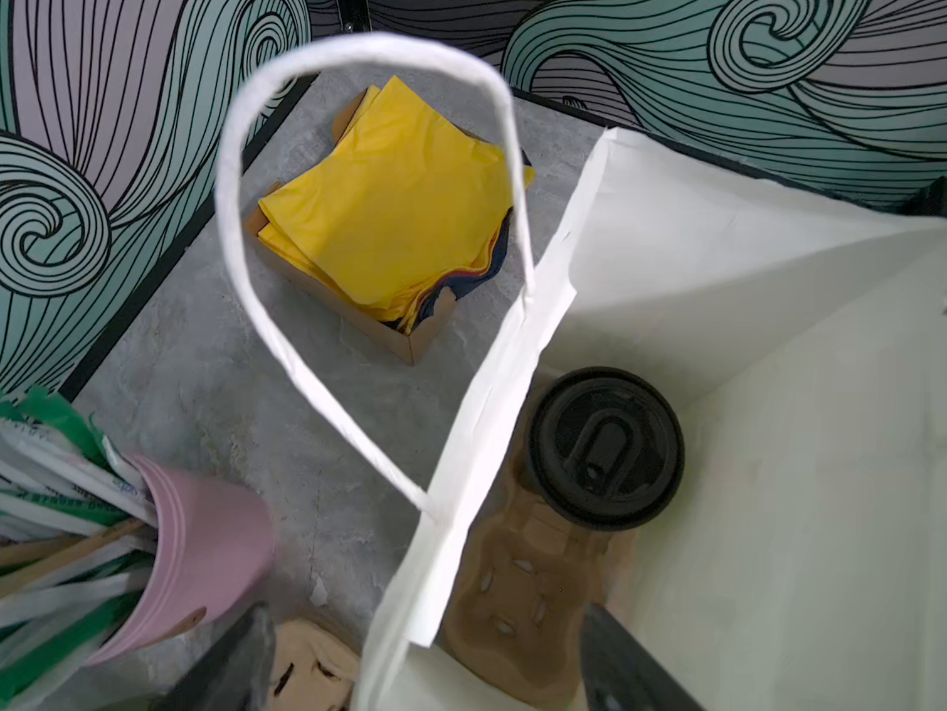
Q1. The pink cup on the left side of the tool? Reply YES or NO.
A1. YES

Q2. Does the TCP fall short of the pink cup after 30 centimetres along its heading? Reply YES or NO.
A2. NO

